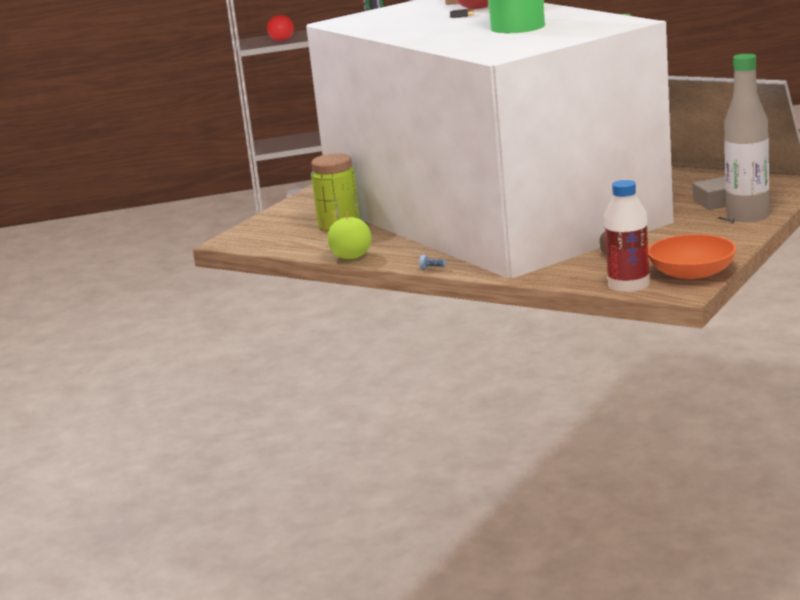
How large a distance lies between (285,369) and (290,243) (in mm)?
1195

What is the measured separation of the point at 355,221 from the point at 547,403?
1094 millimetres

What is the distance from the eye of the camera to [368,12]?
2.351 metres

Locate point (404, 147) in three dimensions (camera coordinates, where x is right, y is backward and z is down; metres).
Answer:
(0.006, -2.163, -0.217)

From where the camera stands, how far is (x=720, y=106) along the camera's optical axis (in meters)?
2.265

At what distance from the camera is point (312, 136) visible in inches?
163.13

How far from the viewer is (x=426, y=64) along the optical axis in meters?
2.053

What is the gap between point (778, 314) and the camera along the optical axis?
3.432 metres

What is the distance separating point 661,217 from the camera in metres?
2.158

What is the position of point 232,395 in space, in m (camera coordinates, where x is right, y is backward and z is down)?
(-0.367, -3.325, 0.209)

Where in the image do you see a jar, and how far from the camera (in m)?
(334, 189), 2.258 m

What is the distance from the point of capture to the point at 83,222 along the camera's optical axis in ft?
15.179

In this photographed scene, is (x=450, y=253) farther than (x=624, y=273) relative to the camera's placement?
Yes

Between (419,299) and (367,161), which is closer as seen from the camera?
(367,161)

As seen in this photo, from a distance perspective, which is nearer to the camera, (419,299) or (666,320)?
(666,320)

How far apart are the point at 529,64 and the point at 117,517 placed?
4.418ft

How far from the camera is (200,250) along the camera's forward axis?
2280 millimetres

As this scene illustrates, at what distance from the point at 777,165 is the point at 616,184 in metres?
0.505
